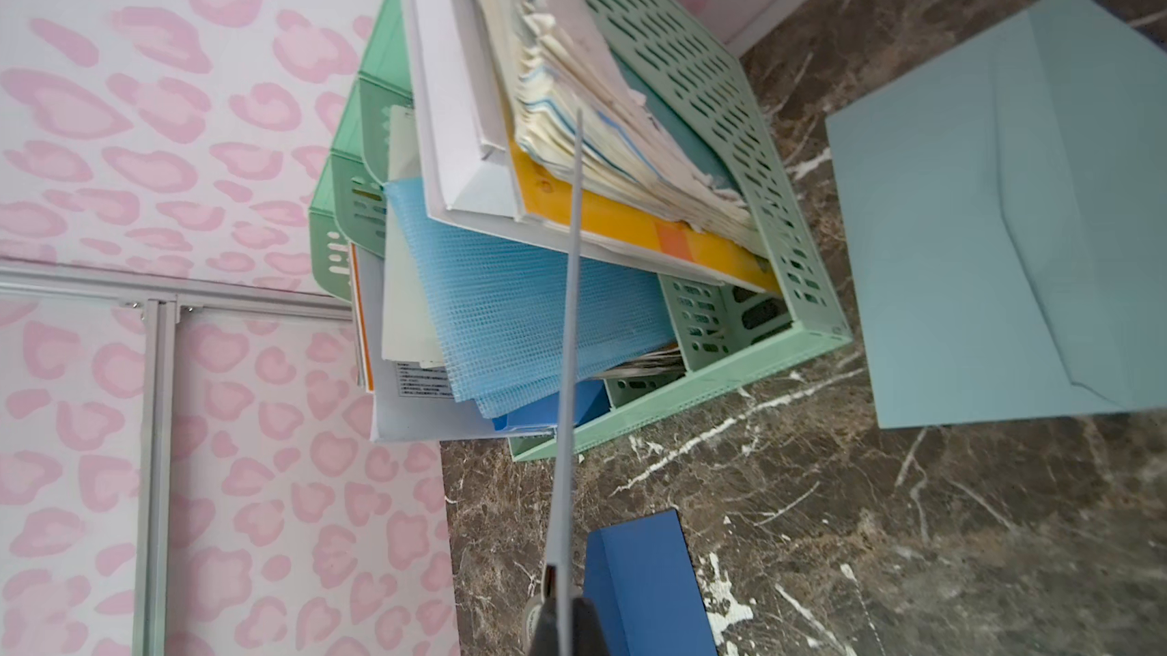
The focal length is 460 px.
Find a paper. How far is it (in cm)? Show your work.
Position in the image: (1030, 167)
Edges: (1018, 14), (1048, 416)
Span in the image = √((1048 - 1018)² + (416 - 14)²) = 403 px
Physical span ≈ 22.1 cm
Distance = focal length · physical span / span in the image = 460 · 22.1 / 403 = 25.2 cm
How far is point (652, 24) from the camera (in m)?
0.301
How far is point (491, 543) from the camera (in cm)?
69.5
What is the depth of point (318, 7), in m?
0.355
